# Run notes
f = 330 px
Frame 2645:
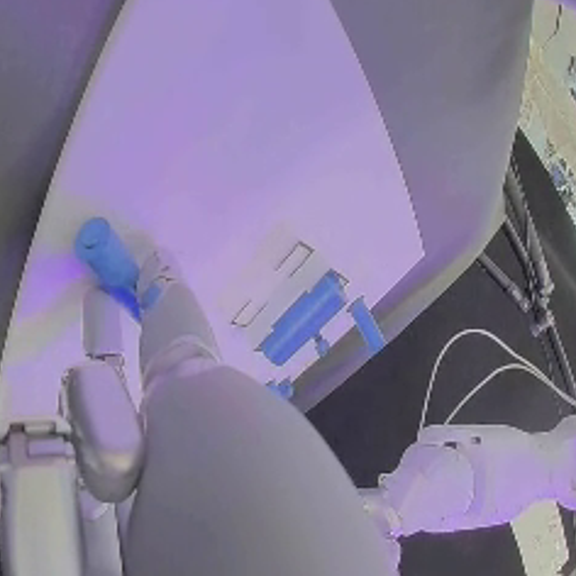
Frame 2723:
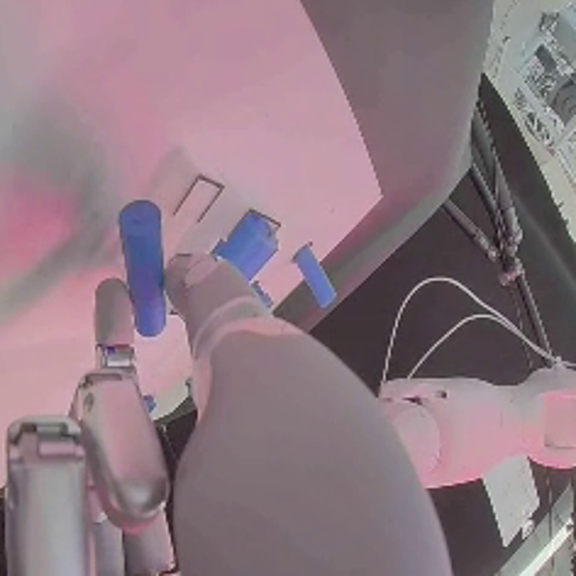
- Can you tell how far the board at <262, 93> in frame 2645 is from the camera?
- Around 112mm
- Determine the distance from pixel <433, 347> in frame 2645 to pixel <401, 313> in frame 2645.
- Around 244mm
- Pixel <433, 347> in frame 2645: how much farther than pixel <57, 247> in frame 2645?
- Around 692mm
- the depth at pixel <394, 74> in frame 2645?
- Around 152mm
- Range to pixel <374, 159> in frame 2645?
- Around 188mm
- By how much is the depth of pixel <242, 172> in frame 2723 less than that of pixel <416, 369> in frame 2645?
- 636mm
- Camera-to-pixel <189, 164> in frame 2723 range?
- Around 132mm
